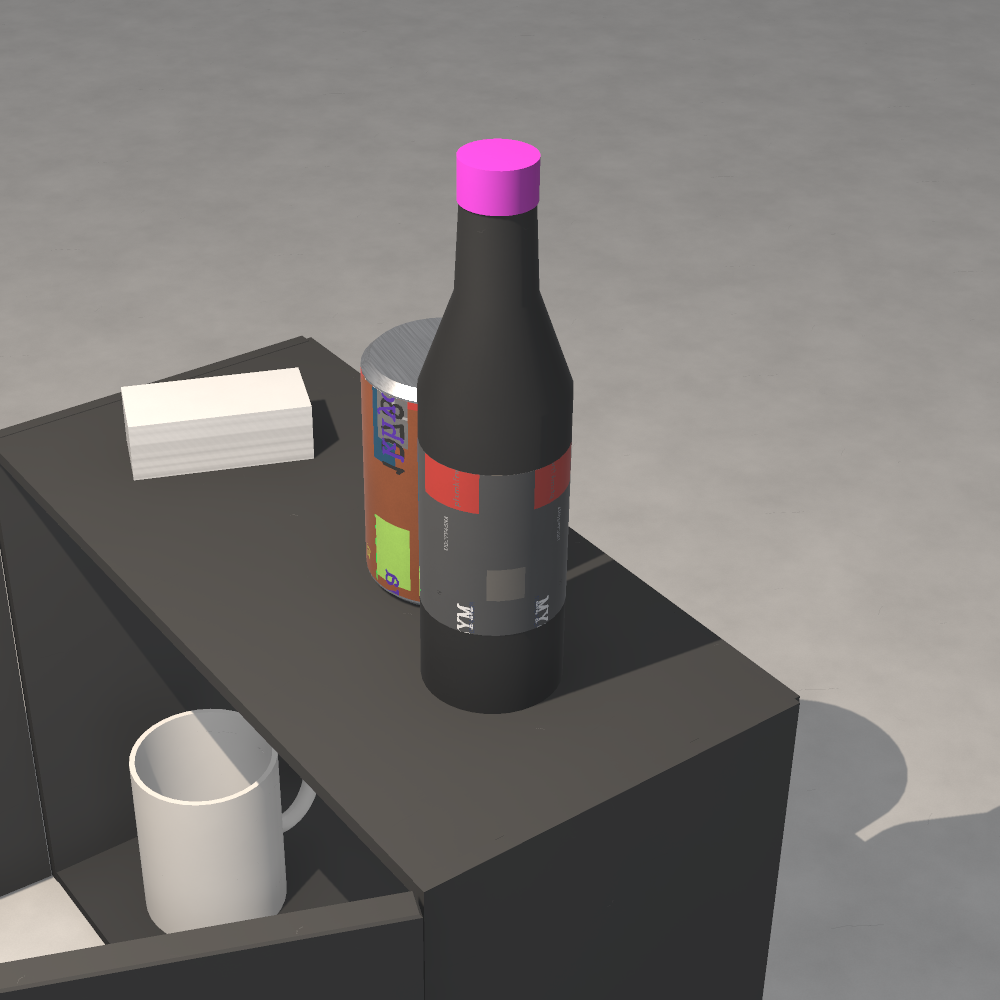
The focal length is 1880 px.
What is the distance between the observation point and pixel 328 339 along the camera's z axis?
5.518ft

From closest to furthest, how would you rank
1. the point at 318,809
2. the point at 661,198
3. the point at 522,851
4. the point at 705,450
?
the point at 522,851, the point at 318,809, the point at 705,450, the point at 661,198

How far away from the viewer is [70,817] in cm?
109.0

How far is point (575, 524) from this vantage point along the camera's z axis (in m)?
1.435

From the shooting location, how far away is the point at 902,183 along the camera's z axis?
1995 mm

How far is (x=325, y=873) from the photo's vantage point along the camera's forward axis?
1105mm

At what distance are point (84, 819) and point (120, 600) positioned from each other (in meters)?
0.147

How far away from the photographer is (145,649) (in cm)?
106.7

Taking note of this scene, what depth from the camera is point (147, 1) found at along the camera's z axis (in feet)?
8.103

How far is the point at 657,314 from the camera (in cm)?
173.1

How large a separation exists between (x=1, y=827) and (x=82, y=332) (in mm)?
711

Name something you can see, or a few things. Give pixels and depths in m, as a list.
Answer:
- bottle [494,453]: 0.700 m

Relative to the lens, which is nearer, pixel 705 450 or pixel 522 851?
pixel 522 851

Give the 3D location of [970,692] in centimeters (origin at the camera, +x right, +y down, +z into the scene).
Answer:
(31.8, 13.0, 126.8)

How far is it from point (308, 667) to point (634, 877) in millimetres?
161

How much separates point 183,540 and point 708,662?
25.2cm

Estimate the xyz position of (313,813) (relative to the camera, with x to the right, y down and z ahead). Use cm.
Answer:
(-11.4, 19.2, 114.8)

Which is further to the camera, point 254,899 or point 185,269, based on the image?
point 185,269
